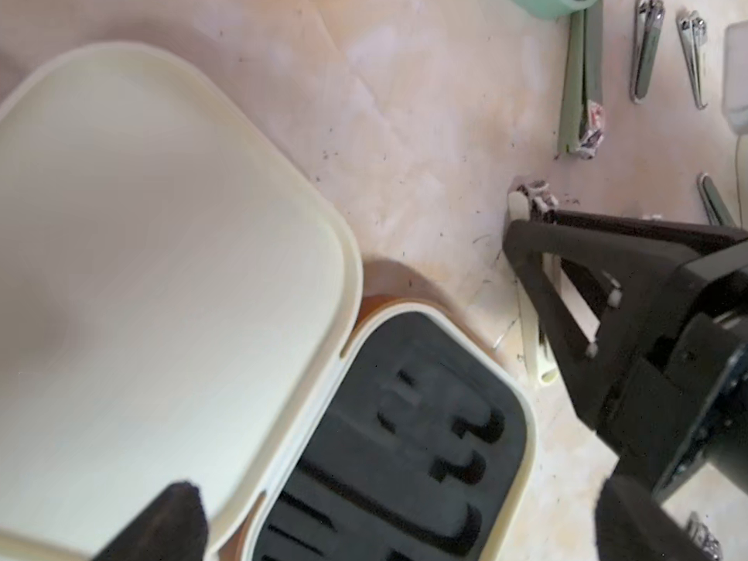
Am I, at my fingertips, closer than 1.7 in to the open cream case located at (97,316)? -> No.
